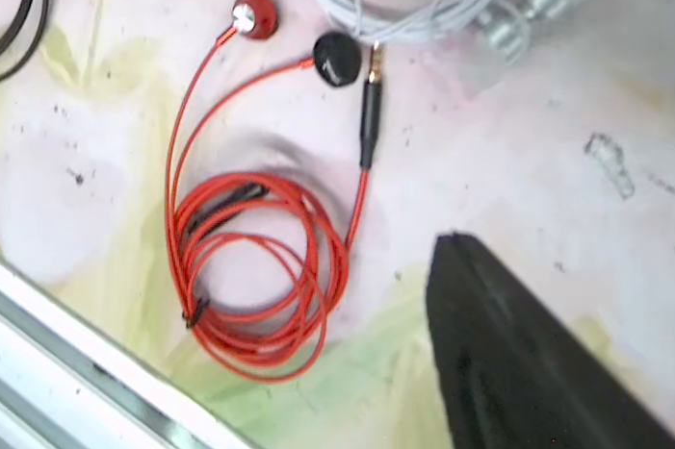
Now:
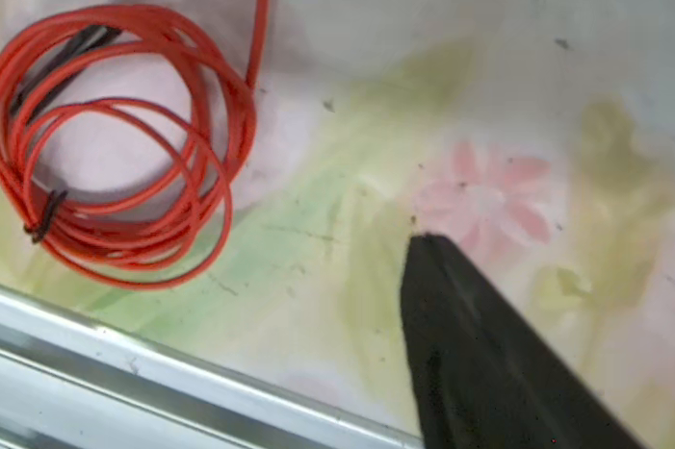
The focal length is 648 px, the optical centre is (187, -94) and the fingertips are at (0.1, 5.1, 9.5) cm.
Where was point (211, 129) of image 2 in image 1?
[318, 273]
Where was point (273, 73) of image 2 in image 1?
[363, 244]
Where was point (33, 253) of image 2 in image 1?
[182, 337]
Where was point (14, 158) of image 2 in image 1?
[186, 263]
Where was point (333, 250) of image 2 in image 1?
[391, 391]
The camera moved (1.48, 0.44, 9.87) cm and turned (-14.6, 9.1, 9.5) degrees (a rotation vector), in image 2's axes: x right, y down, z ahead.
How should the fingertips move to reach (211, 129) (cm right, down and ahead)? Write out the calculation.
Match in image 1: (318, 273)
Lens distortion: small, but non-square pixels can throw off triangulation
Estimated depth ~ 14.3 cm
Right of the camera ~ 0.5 cm
Down from the camera ~ 4.6 cm
From the fingertips = (right, down, depth) - fingertips = (0.5, 4.6, 14.3) - (0.1, 5.1, 9.5) = (0.4, -0.5, 4.8) cm
Between the fingers? no
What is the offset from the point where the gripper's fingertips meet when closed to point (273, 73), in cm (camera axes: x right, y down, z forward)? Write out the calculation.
Match in image 1: (363, 244)
Lens distortion: small, but non-square pixels can throw off triangulation
Estimated depth ~ 13.9 cm
Right of the camera ~ 1.8 cm
Down from the camera ~ 3.4 cm
From the fingertips = (right, down, depth) - fingertips = (1.8, 3.4, 13.9) - (0.1, 5.1, 9.5) = (1.7, -1.7, 4.4) cm
Between the fingers? no
